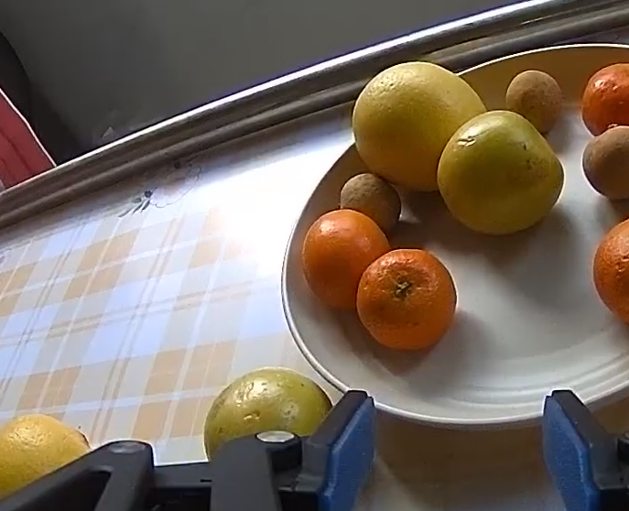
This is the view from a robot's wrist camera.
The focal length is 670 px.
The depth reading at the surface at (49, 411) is 340mm.
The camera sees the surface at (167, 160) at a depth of 460mm.
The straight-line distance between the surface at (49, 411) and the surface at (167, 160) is 193mm.
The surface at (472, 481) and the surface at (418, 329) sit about 55mm from each other.
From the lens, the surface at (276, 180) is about 384mm away.
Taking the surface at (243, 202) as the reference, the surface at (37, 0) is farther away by 1114mm.
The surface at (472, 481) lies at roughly 204mm from the camera.
